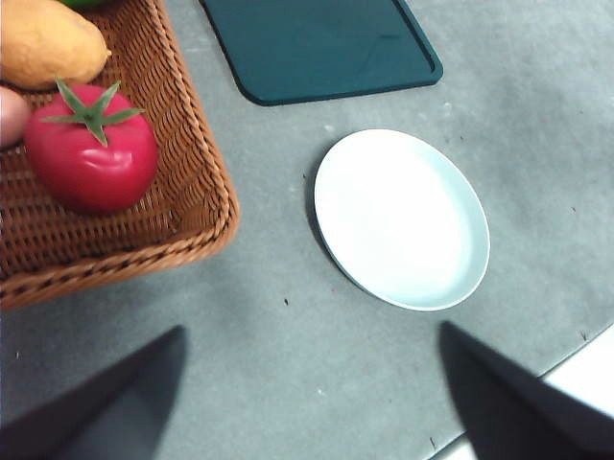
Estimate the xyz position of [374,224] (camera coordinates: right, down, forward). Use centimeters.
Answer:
(5.7, -0.5, 41.1)

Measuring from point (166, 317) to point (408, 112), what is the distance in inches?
13.56

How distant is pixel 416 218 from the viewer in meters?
0.43

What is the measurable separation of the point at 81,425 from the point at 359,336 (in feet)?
0.99

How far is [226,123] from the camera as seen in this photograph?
1.318 feet

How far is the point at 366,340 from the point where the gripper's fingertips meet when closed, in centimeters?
25.2

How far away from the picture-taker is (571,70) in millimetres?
675

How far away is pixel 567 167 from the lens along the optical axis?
566 mm

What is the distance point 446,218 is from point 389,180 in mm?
71

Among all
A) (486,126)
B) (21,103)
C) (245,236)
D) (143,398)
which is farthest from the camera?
(486,126)

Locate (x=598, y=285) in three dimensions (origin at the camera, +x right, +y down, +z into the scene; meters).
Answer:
(0.321, 0.062, 0.495)

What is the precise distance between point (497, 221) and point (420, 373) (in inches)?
7.96

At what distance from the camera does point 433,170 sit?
46.2cm

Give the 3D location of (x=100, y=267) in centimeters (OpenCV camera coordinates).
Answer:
(-12.3, 2.2, 25.2)

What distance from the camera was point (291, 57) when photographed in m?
0.46

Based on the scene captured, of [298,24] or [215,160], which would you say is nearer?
[215,160]

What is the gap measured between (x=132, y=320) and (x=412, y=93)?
39.1cm

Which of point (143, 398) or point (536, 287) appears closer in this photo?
point (143, 398)

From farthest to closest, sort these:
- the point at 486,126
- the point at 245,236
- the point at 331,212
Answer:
the point at 486,126
the point at 331,212
the point at 245,236

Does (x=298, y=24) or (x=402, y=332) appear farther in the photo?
(x=298, y=24)

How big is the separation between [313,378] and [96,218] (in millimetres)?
198

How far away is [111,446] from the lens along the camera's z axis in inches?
3.38

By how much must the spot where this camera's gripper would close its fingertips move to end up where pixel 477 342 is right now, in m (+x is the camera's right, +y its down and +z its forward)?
(0.039, -0.002, -0.016)

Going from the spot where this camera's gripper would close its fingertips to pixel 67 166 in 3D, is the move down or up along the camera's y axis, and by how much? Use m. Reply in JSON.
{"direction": "up", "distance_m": 0.067}

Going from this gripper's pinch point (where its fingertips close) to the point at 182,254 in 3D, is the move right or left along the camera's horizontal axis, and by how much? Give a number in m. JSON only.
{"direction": "left", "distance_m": 0.084}

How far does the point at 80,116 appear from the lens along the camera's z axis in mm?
266

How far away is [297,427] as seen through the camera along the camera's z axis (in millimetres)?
316
